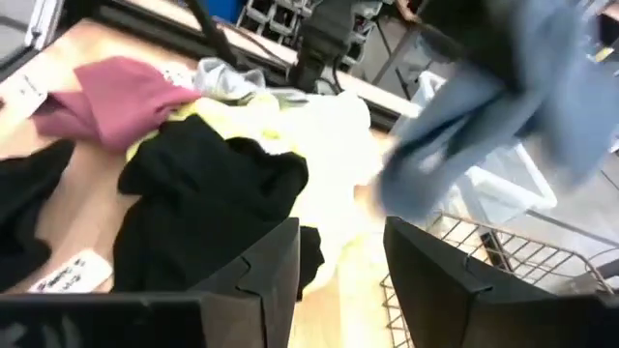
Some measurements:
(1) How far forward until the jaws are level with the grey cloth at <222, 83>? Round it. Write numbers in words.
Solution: Thirty-four centimetres
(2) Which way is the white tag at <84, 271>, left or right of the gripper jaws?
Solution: Left
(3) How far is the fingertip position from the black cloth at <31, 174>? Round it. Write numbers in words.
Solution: Twenty-eight centimetres
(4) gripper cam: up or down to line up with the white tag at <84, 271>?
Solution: Down
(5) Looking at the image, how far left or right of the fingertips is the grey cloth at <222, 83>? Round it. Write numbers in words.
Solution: Thirteen centimetres left
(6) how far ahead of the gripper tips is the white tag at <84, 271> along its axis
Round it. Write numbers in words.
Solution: Thirteen centimetres
